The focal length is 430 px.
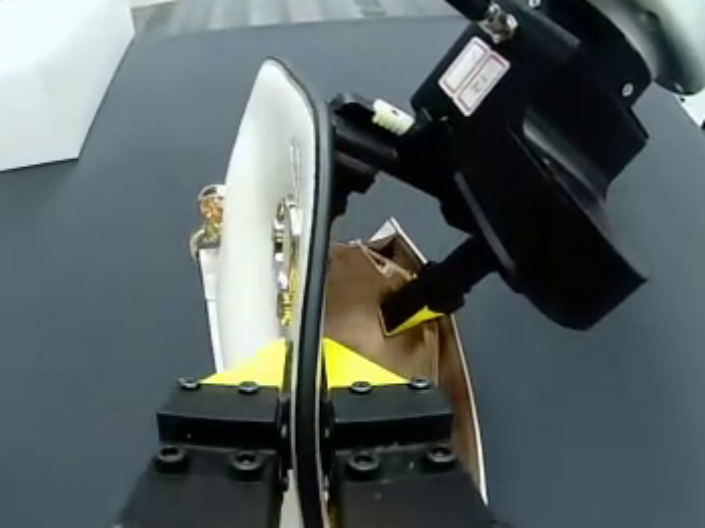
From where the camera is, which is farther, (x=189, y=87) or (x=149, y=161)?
(x=189, y=87)

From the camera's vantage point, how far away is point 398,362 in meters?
0.260

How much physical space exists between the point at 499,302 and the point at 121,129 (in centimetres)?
49.6

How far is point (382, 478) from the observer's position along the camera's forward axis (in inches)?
2.91

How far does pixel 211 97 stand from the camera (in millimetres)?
526

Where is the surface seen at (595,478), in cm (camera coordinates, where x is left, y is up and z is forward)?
(-20.2, -18.4, 27.6)

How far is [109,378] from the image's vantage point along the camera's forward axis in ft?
0.992

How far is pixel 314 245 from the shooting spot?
11.0cm

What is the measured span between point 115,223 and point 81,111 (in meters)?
0.203

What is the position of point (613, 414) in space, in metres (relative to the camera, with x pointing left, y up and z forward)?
(-0.230, -0.141, 0.307)

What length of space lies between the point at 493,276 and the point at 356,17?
1.898 feet

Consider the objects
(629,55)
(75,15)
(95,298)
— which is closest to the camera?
(629,55)

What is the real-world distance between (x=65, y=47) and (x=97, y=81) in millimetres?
109

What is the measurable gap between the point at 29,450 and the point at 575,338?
479mm

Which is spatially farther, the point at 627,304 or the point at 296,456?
the point at 627,304

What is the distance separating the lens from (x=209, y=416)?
8.0 centimetres

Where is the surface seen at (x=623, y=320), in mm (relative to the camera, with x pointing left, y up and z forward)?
(-270, -67, 360)

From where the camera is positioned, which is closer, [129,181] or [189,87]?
[129,181]

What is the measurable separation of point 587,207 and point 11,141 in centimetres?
59.0

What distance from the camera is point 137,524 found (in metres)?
0.055

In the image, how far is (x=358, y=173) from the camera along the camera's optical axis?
0.549 feet

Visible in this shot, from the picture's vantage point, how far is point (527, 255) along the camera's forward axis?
128 mm

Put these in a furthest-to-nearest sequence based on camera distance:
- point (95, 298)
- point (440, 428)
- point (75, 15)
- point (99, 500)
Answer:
point (75, 15)
point (95, 298)
point (99, 500)
point (440, 428)
